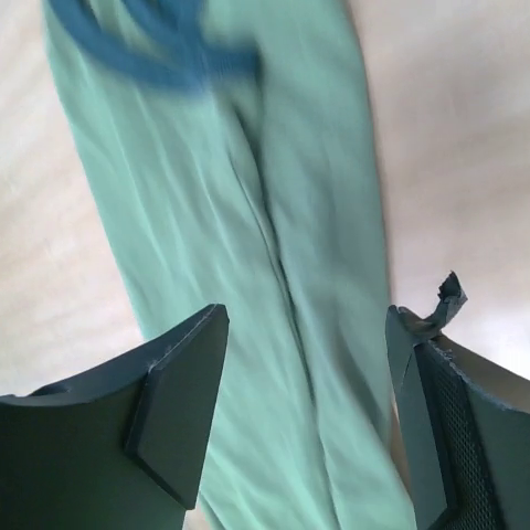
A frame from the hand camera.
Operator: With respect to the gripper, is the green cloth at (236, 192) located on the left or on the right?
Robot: left
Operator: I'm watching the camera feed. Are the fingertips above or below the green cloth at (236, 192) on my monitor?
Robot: Below.
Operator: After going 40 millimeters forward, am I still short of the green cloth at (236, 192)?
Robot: Yes.
